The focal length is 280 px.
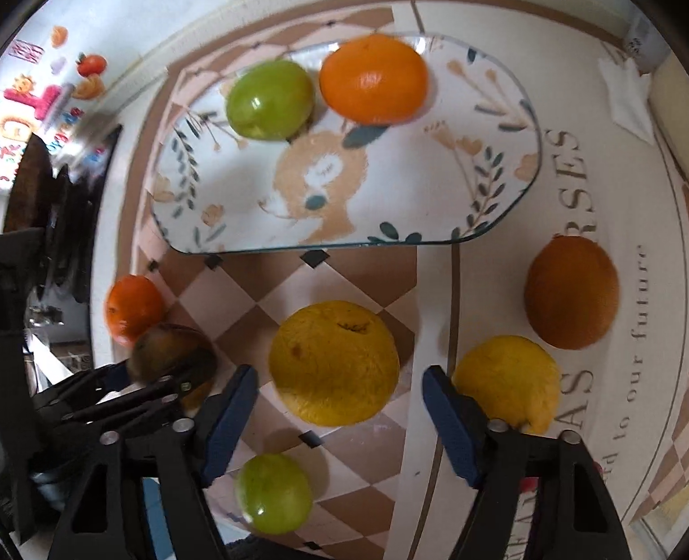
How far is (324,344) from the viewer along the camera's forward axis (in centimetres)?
10.5

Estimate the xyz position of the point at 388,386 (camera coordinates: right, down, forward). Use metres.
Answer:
(0.019, 0.045, 0.111)

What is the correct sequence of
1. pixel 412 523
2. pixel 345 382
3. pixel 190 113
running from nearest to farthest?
pixel 345 382 < pixel 412 523 < pixel 190 113

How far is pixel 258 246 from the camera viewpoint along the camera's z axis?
0.149 m

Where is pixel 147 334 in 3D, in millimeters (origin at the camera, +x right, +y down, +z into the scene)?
(-125, 33, 142)

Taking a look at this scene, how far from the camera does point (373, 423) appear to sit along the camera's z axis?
0.152m

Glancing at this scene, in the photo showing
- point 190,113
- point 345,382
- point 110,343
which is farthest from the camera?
point 110,343

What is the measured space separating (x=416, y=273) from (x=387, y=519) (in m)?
0.174

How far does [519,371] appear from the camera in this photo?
9.1 centimetres

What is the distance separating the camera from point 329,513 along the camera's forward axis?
153 millimetres

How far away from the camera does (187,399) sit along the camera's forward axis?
0.444 feet

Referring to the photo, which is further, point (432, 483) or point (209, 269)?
point (209, 269)

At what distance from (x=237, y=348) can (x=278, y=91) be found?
16.9 cm

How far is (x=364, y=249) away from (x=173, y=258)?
165 mm

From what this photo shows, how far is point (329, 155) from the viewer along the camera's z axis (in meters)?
0.163

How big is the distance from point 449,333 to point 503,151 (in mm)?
109

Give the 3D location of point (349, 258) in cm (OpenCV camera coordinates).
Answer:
(0.3, -1.3, 16.3)

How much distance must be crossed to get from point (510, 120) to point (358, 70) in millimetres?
91

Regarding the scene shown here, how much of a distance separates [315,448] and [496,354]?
5.13 inches

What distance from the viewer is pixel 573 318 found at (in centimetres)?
8.7

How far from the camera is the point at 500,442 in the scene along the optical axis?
61 mm

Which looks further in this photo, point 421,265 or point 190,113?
point 190,113

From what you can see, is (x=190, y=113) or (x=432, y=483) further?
(x=190, y=113)
